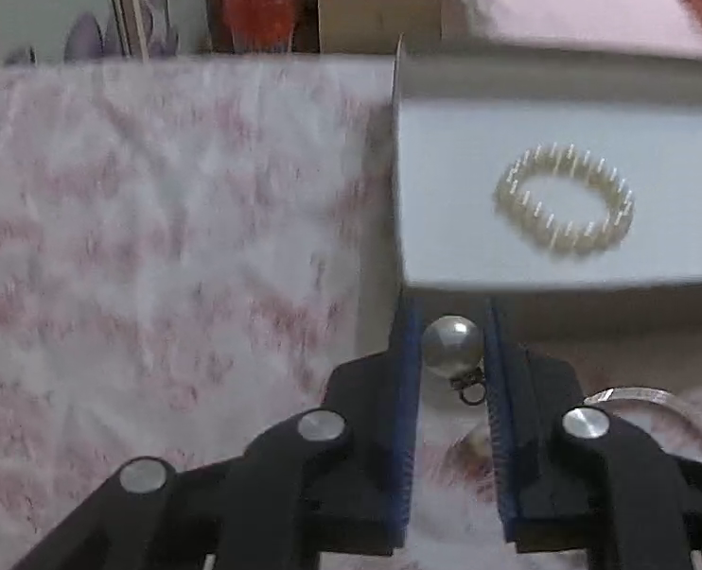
How much distance separates the camera from the spot at pixel x=426, y=489 in cm? Return JSON. Answer: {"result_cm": 18.5}
Distance between the spot at pixel x=328, y=48 and the spot at pixel x=398, y=20 please
(in cm) Return JSON. Answer: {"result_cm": 27.0}
Which is closer to where the photo was taken from, the spot at pixel x=39, y=430 or the spot at pixel x=349, y=0? Return JSON. Answer: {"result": "spot at pixel x=39, y=430"}
distance camera the spot at pixel x=398, y=20
(in cm) Return JSON. Answer: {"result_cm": 181.0}
What depth does the camera see the spot at pixel x=17, y=450 at in cm? Return JSON. Answer: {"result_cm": 19.4}
